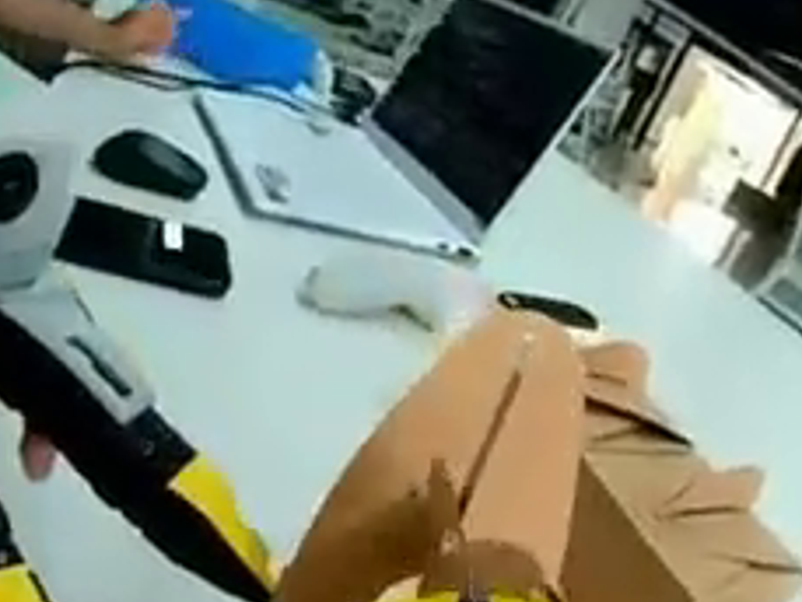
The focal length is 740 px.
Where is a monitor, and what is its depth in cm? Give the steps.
Position in the image: (495, 82)
Edge pixels: (426, 176), (541, 18)
Size in pixels = sqrt((541 - 426)^2 + (176 - 18)^2) = 195 px
Real size ≈ 22.6 cm
Distance = focal length * real size / size in pixels = 740 * 22.6 / 195 = 85.8 cm
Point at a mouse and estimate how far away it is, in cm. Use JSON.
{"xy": [134, 159], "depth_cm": 55.6}
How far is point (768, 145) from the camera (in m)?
5.222
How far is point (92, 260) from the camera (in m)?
0.422
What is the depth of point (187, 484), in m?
0.199
